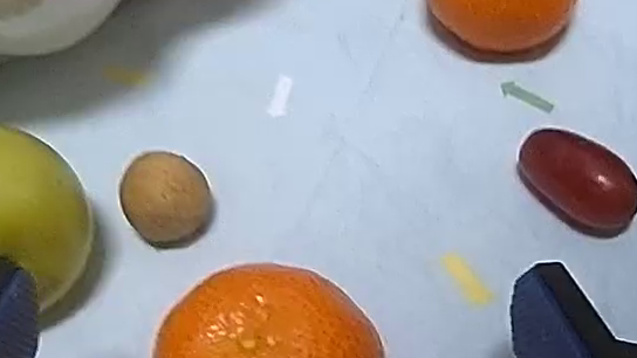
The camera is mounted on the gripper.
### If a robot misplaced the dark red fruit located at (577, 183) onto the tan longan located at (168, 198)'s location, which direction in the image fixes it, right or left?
right

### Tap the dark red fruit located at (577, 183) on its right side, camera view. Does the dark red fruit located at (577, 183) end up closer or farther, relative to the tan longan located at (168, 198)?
closer

